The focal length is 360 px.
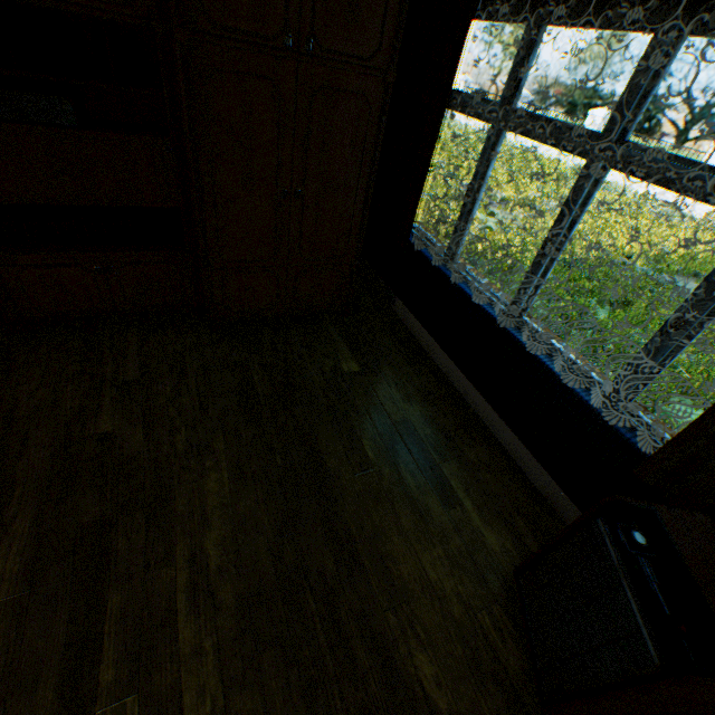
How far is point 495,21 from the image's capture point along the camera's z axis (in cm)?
248

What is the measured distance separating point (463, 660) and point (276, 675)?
88 cm

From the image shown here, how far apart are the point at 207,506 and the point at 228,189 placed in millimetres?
2101

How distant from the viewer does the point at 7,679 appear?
1.43 meters

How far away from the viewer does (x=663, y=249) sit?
9250mm

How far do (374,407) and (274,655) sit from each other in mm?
1643

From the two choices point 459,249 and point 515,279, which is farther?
point 515,279

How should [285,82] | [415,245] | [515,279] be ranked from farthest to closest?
[515,279] > [415,245] > [285,82]

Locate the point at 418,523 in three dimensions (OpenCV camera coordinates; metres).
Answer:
(0.37, 1.02, 2.20)

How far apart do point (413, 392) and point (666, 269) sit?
8.77 metres

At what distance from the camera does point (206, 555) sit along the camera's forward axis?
187 cm

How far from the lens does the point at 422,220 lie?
776cm

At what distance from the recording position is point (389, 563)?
200cm

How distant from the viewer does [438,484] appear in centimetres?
243

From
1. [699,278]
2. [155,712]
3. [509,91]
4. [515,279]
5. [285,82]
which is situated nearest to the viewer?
[155,712]

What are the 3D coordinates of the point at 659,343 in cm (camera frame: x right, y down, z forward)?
(156, -7, 184)

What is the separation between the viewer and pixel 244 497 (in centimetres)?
213

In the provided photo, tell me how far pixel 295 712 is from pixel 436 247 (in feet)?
10.9

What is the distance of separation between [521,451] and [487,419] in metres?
0.36

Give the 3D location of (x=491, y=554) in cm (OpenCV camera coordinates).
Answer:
(80, 118, 213)

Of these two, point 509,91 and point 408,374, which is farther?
point 408,374

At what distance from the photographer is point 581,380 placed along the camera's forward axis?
7.38 ft

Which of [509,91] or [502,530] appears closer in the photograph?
[502,530]
